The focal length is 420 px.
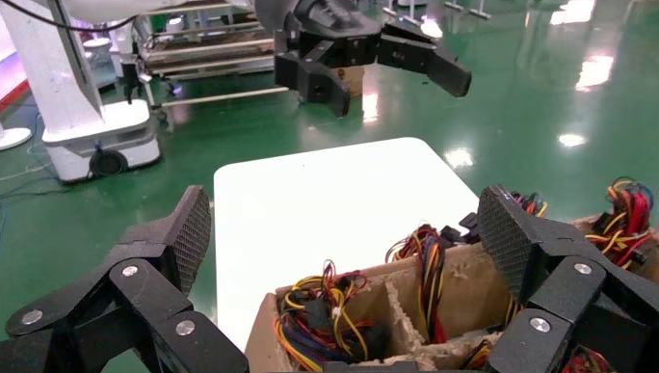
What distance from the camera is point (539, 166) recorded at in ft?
7.30

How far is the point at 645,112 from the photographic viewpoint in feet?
8.66

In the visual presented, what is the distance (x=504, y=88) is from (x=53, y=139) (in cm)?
284.7

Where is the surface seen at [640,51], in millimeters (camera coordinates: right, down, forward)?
(2570, -1119, 3510)

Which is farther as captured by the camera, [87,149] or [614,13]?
[614,13]

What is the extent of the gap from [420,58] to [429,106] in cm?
263.2

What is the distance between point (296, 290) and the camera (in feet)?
1.18

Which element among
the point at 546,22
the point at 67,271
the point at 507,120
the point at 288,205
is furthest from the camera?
the point at 546,22

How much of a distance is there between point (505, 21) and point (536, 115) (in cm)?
222.5

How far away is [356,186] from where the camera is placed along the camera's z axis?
105.7 centimetres

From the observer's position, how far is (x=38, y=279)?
5.369 feet

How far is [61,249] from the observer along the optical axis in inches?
69.71

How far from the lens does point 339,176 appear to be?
109.3cm

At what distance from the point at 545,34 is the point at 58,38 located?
13.111 ft

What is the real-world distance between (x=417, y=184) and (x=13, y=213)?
199.4 centimetres

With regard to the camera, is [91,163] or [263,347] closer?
[263,347]

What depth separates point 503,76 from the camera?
3.21 meters

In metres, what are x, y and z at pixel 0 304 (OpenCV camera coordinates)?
(-1.237, 0.442, 1.533)

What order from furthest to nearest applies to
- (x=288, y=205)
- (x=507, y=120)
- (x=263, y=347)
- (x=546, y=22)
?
(x=546, y=22) → (x=507, y=120) → (x=288, y=205) → (x=263, y=347)

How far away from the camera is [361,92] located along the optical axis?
310.2 cm

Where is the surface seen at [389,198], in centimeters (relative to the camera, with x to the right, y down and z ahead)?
(14.2, 2.7, 101.1)

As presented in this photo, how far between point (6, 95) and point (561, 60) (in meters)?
4.41

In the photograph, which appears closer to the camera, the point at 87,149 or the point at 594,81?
the point at 87,149
